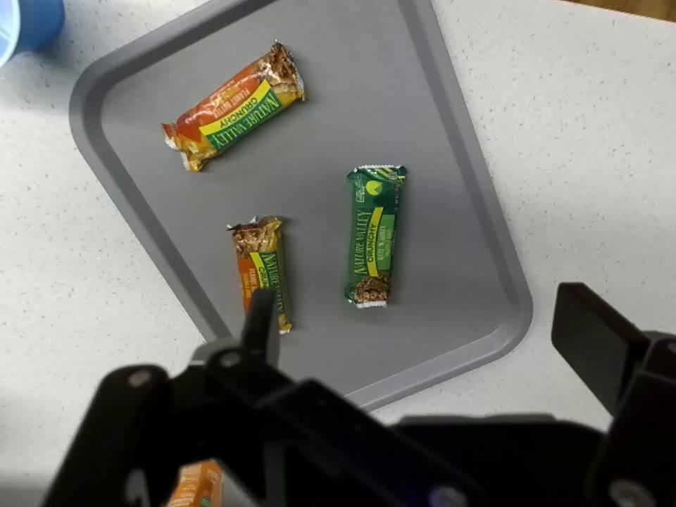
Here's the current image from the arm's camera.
Prompt: Quick one: the spot at [168, 269] or the spot at [503, 388], which is farther out from the camera?
Response: the spot at [503, 388]

Prompt: Using depth, how far is the spot at [128, 393] from the spot at [416, 40]? Round it. Say it as you would aloud.
Response: thirty-nine centimetres

Prompt: The spot at [115, 306] vs the spot at [416, 40], which is nearer the lens?
Response: the spot at [416, 40]

Prompt: Depth to the spot at [560, 175], please. Round it. Say it as you would aloud.
Response: forty-eight centimetres

